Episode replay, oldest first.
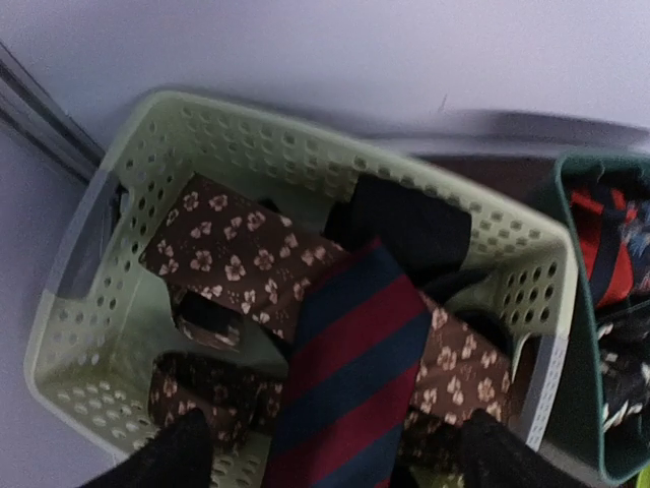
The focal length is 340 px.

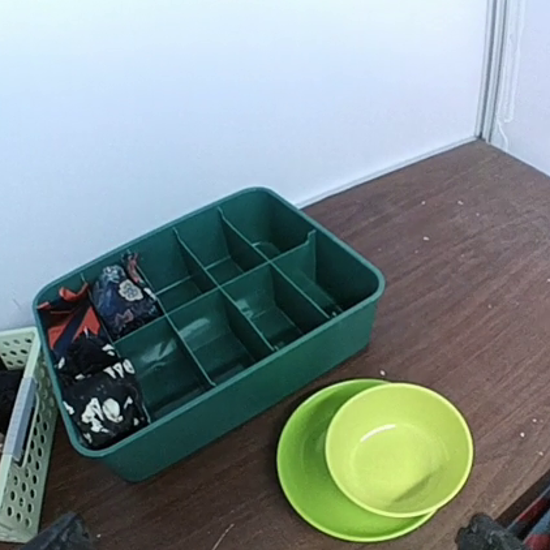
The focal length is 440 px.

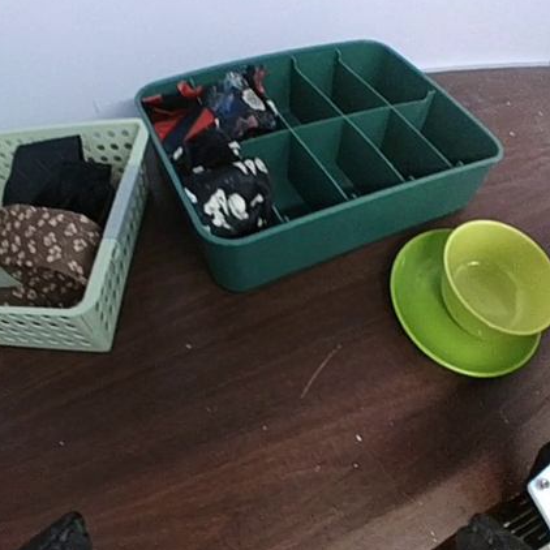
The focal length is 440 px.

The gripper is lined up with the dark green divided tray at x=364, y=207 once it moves 69 mm to the right and 29 mm up.
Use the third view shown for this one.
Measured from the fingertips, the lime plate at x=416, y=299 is 311 mm away.
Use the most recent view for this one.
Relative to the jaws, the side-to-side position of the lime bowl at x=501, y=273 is 213 mm to the right.
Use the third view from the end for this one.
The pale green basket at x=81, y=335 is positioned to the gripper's left.
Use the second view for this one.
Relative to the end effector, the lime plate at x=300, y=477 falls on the right.
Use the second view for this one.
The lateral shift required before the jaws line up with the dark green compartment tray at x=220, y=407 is 44 mm to the left.
